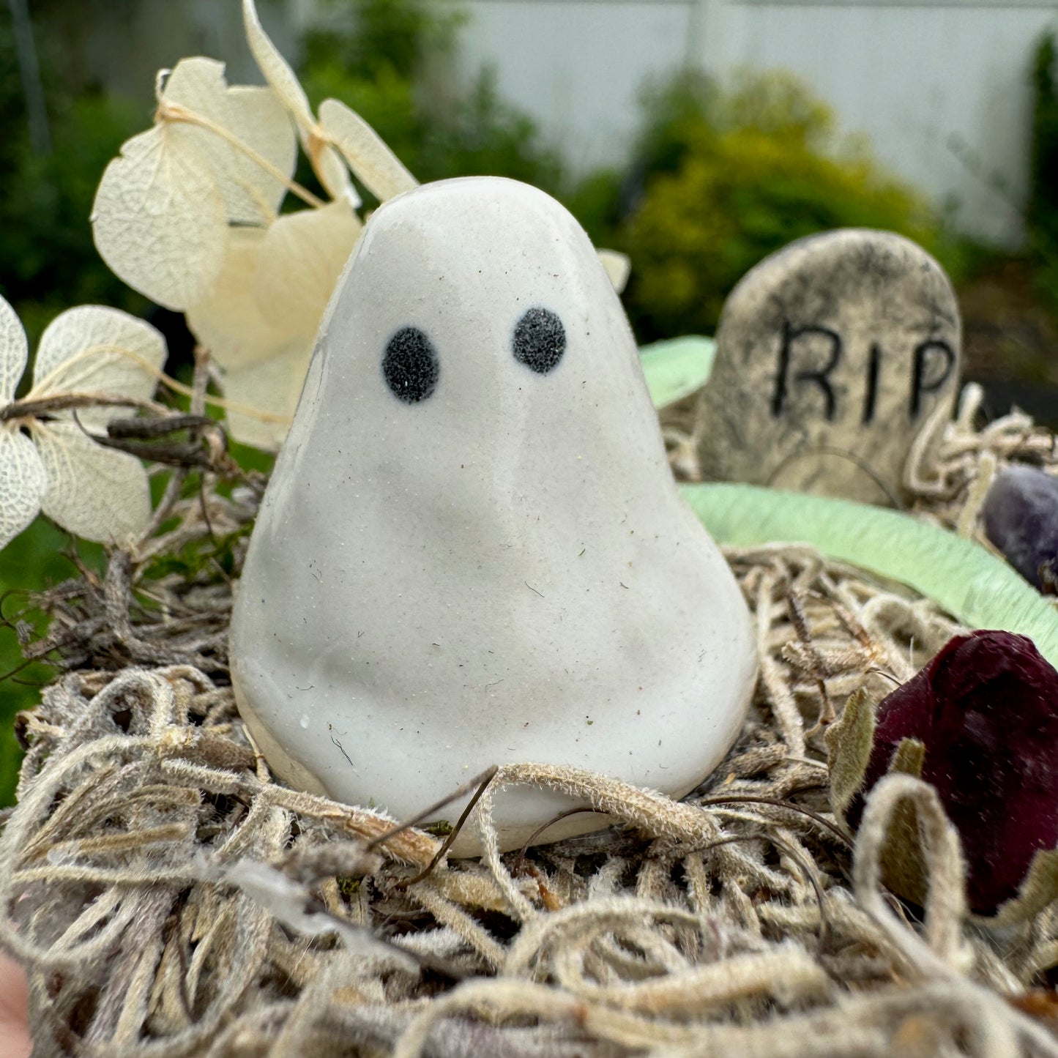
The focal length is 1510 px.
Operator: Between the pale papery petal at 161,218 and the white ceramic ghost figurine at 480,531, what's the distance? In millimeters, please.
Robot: It comes to 37 millimetres.
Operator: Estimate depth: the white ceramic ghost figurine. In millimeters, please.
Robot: Estimated at 92 millimetres.
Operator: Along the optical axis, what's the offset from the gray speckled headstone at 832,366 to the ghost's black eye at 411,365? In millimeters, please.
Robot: I'd say -43 millimetres.
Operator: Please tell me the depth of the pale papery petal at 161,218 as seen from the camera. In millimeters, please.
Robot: The pale papery petal at 161,218 sits about 109 millimetres away.
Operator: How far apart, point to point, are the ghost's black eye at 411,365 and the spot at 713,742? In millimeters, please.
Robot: They're about 31 millimetres apart.
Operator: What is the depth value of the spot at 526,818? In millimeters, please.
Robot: Depth: 92 millimetres.
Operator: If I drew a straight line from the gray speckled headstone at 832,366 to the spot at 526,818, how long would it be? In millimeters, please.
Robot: Just about 60 millimetres.
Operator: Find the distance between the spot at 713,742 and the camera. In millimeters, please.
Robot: Maybe 96 millimetres.
